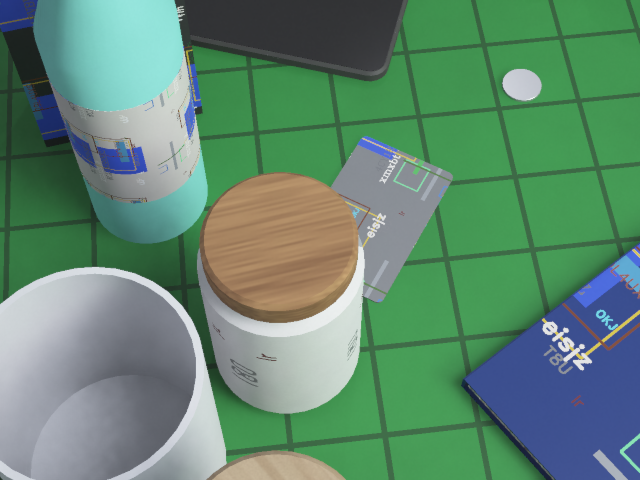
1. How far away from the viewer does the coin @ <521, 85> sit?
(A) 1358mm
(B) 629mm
B
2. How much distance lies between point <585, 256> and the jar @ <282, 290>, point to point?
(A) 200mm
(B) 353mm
A
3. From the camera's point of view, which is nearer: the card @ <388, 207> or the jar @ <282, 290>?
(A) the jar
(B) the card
A
